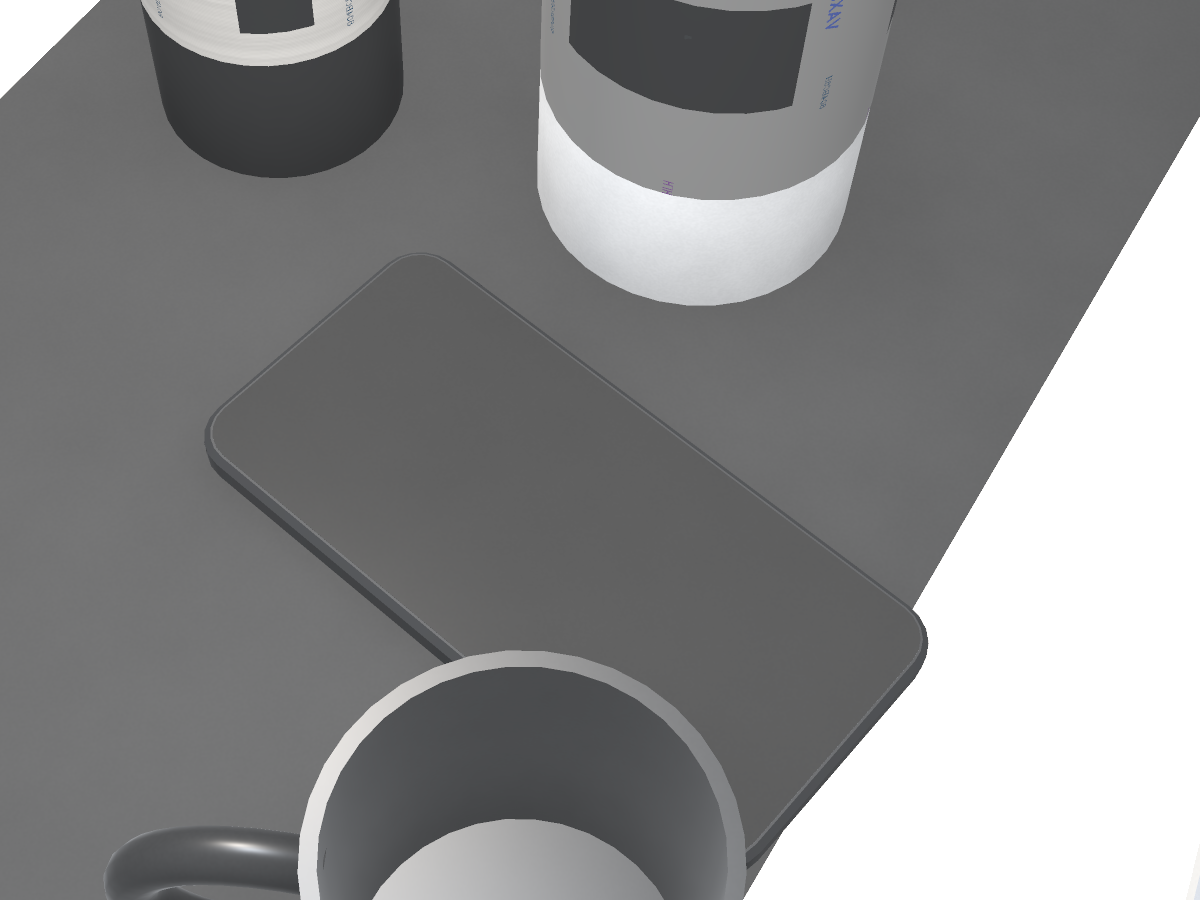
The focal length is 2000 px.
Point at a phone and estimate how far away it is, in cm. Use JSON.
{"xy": [563, 528], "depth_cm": 42.9}
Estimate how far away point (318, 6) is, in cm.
43.9
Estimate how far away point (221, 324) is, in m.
0.461
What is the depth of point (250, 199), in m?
0.480
